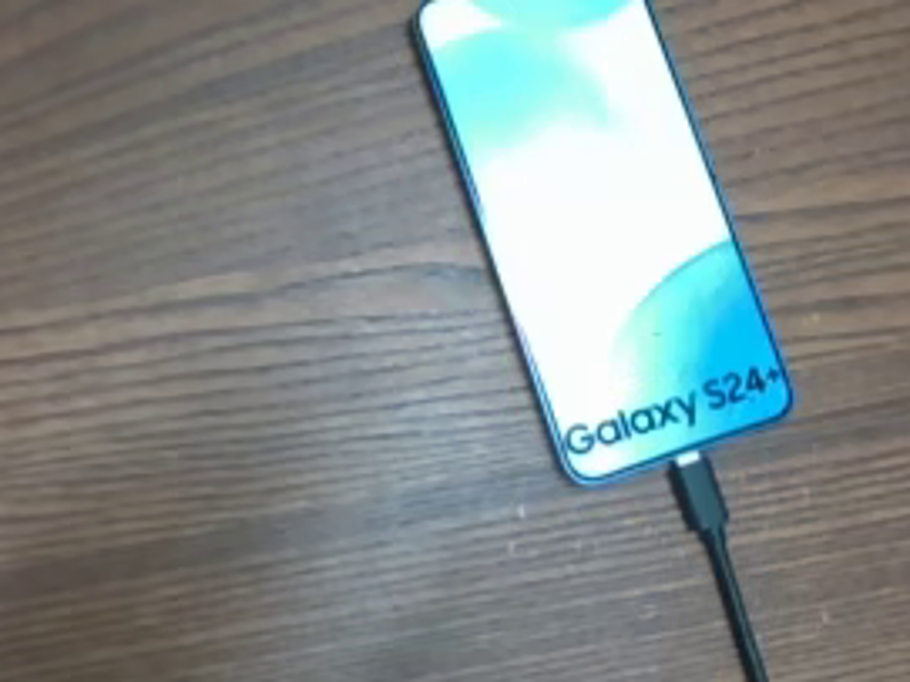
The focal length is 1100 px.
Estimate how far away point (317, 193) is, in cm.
33.5
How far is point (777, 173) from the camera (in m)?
0.350
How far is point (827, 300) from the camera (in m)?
0.345
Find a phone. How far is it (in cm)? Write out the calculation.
Location: (606, 223)
Edges: (487, 251), (709, 174)
Size in pixels = sqrt((709 - 487)**2 + (251 - 174)**2) = 235 px
Physical size ~ 7.4 cm
Depth = focal length * physical size / size in pixels = 1100 * 7.4 / 235 = 34.6 cm
